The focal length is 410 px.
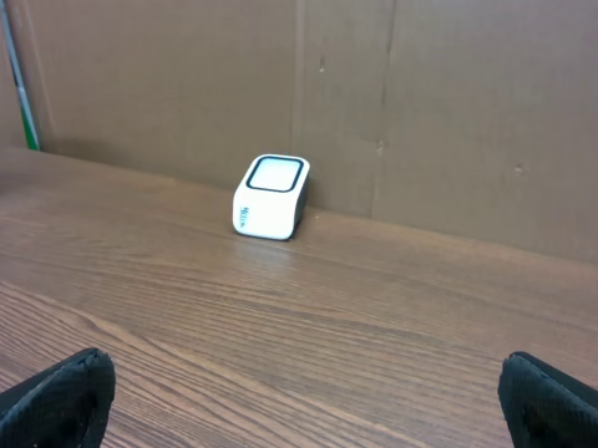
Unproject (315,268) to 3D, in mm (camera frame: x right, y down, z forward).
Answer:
(21, 55, 504)

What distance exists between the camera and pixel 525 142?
0.519 m

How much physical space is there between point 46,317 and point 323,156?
43.3cm

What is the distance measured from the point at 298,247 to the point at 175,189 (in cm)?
30.7

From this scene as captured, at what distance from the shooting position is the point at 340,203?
2.199ft

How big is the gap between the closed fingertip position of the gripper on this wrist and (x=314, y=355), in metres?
0.282

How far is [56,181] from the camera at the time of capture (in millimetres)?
757

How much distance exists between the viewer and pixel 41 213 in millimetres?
626

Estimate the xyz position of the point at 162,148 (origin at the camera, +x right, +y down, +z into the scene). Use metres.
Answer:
(-0.269, -0.149, 0.804)

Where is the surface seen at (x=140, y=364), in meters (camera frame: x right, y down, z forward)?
(-0.136, 0.120, 0.349)

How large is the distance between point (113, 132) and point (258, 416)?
73.4 cm

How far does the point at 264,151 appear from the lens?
0.699 meters

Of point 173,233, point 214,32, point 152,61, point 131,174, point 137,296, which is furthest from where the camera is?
point 131,174

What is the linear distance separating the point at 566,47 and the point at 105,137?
833 millimetres

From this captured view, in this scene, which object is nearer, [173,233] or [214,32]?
[173,233]

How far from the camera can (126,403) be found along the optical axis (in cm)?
31.2

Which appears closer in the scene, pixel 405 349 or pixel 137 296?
pixel 405 349

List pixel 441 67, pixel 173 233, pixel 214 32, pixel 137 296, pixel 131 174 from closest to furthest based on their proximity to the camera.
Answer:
pixel 137 296, pixel 441 67, pixel 173 233, pixel 214 32, pixel 131 174

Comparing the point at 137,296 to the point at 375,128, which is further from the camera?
the point at 375,128

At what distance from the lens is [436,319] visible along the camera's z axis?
1.365 feet

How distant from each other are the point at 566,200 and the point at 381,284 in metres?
0.279

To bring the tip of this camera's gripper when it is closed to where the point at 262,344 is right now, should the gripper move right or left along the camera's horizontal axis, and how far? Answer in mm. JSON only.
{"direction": "left", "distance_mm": 36}

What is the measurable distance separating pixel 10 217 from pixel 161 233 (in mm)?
238

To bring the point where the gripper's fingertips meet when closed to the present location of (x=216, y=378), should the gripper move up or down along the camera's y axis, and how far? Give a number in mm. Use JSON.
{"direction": "down", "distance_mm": 94}

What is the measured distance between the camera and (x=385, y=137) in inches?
23.55

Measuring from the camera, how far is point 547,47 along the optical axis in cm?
47.2

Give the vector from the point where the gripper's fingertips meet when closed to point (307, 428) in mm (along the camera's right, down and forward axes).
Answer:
(4, 116, 201)
